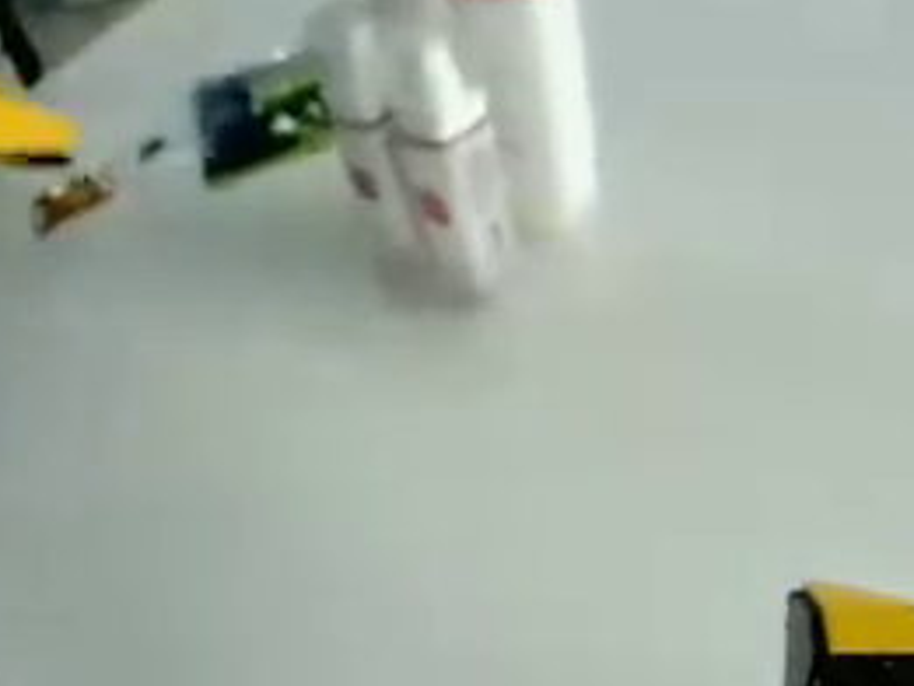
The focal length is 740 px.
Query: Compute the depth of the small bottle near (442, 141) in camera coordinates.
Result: approximately 24.9cm
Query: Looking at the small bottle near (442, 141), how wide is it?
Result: approximately 3.6cm
